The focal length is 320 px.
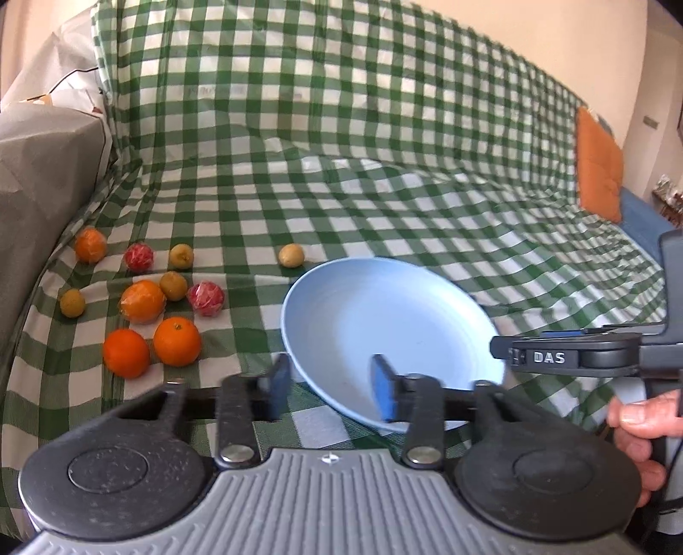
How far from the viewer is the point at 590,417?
0.717 ft

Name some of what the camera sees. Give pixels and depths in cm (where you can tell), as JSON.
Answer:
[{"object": "orange cushion", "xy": [598, 167]}, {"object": "light blue plate", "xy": [384, 325], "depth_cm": 29.0}, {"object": "grey armrest", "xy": [39, 184]}]

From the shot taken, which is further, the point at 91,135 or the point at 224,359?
the point at 91,135

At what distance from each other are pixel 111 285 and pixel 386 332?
10.42 inches

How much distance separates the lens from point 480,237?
492mm

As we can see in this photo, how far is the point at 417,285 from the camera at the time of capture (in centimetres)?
32.5

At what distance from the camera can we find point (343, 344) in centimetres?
26.4

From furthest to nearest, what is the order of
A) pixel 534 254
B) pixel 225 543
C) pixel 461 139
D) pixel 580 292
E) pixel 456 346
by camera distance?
pixel 461 139
pixel 534 254
pixel 580 292
pixel 456 346
pixel 225 543

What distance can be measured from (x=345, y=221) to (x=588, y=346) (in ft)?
1.15

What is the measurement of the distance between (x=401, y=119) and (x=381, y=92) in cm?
7.6

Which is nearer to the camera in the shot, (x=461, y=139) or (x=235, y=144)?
(x=235, y=144)

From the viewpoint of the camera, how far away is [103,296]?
24.5cm

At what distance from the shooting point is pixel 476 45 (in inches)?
22.92

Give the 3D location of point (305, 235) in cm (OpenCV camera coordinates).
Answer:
(-3.4, -6.1, 39.4)

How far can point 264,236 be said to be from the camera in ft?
1.24

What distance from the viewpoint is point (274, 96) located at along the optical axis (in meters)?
0.51

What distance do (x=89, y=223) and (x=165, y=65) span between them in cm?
32.8

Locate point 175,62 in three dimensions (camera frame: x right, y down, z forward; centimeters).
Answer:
(-28.3, -39.9, 41.3)
